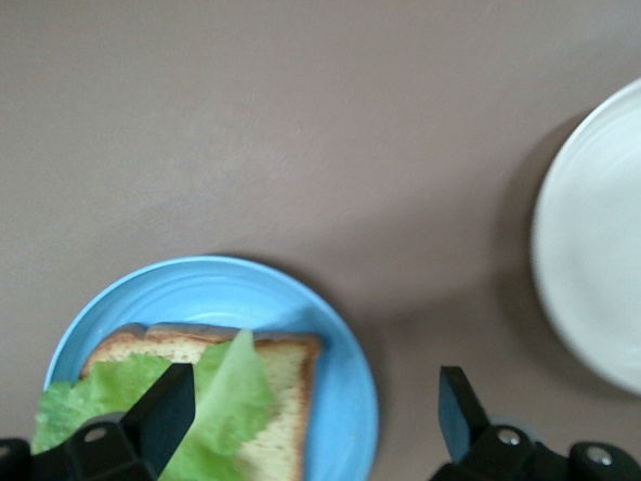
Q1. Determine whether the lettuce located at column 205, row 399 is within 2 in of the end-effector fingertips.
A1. No.

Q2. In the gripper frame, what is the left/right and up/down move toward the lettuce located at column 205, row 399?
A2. 65 mm left and 41 mm down.

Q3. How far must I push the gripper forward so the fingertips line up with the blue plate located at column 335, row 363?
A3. 86 mm.

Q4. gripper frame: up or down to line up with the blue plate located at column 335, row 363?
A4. Down.

